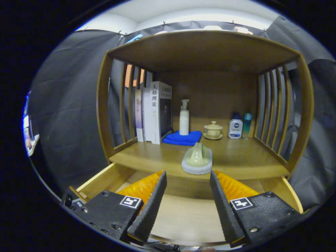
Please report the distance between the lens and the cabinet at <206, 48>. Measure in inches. Looks like 9.2 in.
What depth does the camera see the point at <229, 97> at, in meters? The camera is 0.450 m from the point at <229, 97>.
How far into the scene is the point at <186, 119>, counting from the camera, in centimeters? Depth: 50.3 cm.
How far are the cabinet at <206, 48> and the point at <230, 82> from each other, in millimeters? Somewhere around 272 mm.
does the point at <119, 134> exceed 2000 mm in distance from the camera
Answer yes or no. No
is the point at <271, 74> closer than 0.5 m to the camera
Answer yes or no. Yes
